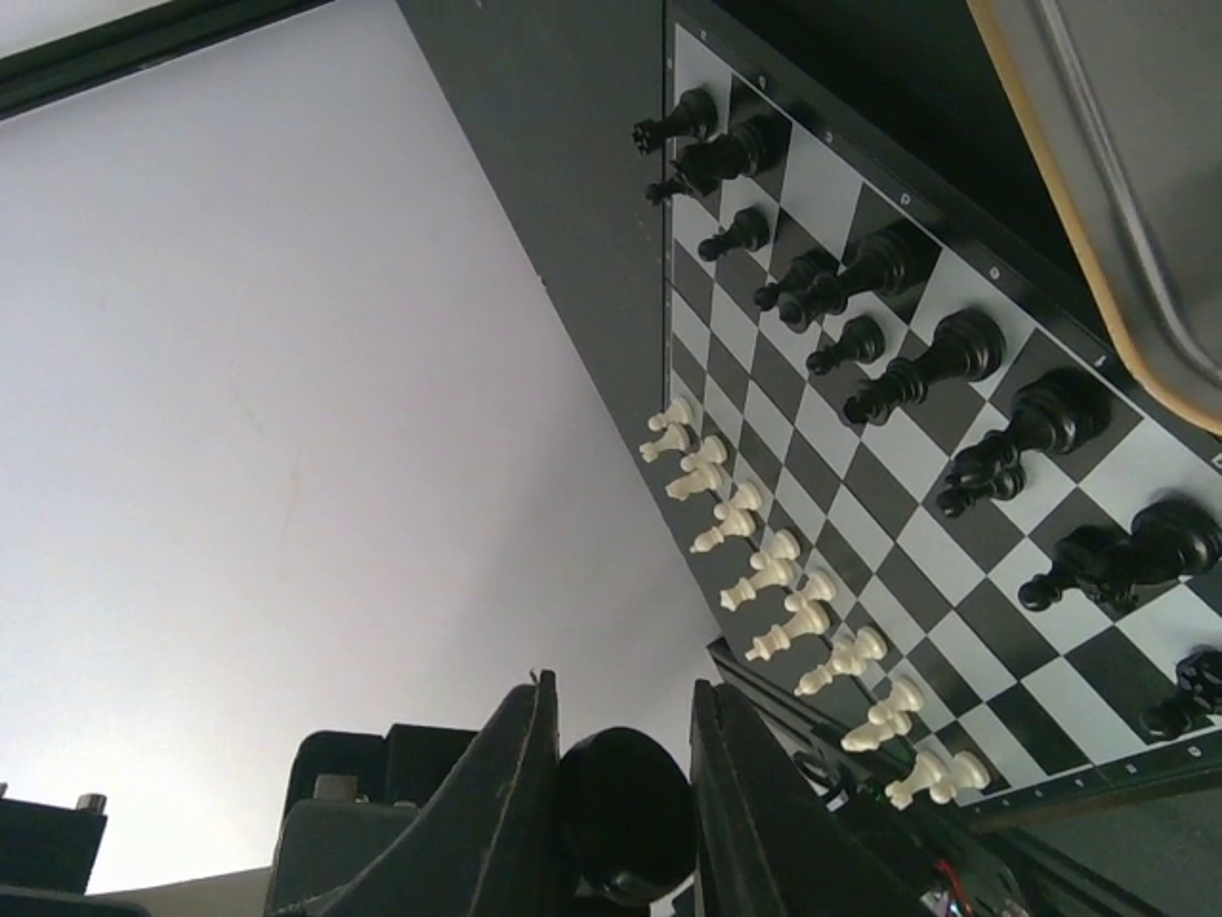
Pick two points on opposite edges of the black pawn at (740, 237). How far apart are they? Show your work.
True size ≈ 2.3 cm
Edges: (713, 260), (764, 218)
Apparent size = √((764 - 713)² + (260 - 218)²) = 66 px
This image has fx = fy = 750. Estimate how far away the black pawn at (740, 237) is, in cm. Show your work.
Depth = focal length · true size / apparent size = 750 · 2.3 / 66 = 26.1 cm
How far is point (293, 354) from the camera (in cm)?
67.6
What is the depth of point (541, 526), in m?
0.718
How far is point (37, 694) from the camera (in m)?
0.633
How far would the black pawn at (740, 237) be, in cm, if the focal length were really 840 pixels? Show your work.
Depth = focal length · true size / apparent size = 840 · 2.3 / 66 = 29.3 cm
